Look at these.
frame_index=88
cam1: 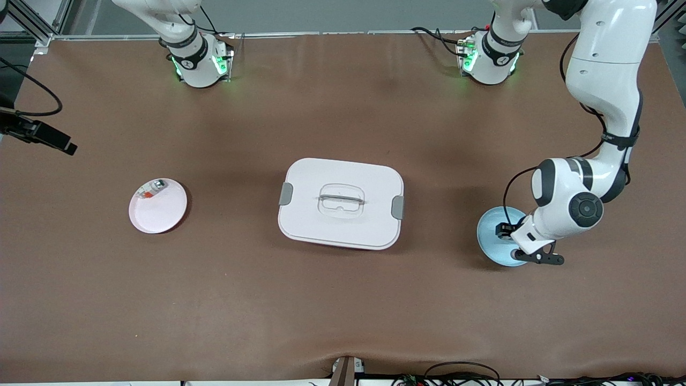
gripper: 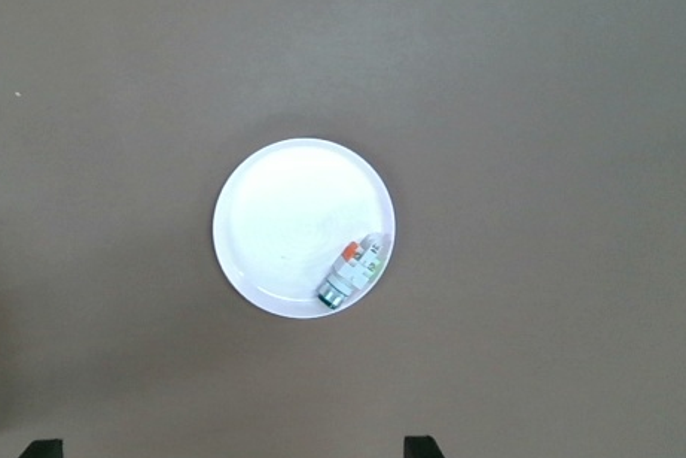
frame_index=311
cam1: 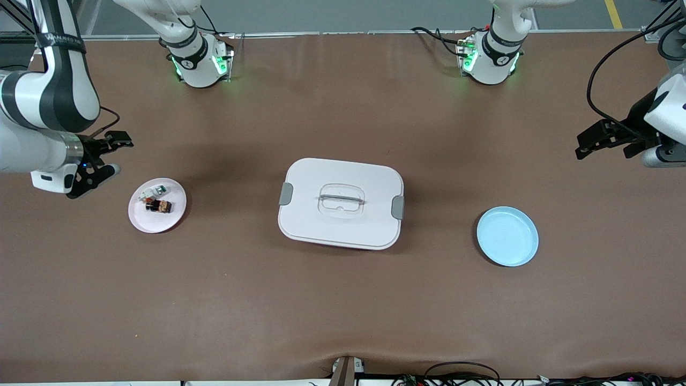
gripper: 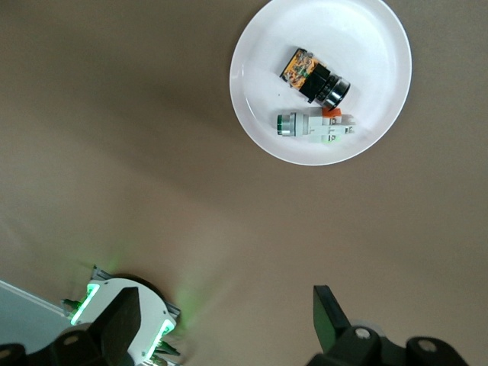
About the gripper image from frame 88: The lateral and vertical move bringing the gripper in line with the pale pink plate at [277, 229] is 2.0cm to the right and 1.9cm up.
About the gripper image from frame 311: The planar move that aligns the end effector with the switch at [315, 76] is 8.1cm to the right and 15.0cm up.
